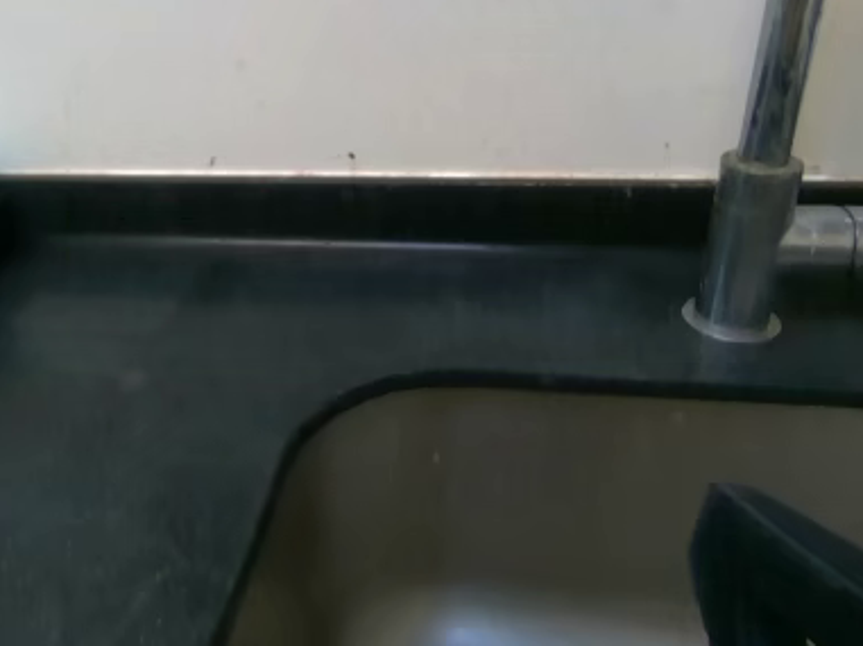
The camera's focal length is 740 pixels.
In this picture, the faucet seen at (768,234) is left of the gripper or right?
Going by the photo, right.

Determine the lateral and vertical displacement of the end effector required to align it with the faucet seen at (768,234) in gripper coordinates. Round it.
Shift 21cm right and 9cm down.

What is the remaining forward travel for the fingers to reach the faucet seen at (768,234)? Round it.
26cm forward.

